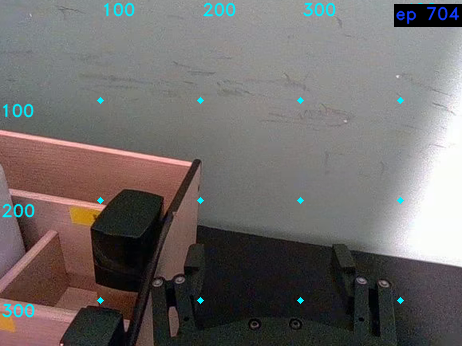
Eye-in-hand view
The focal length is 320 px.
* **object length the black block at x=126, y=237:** 2 inches
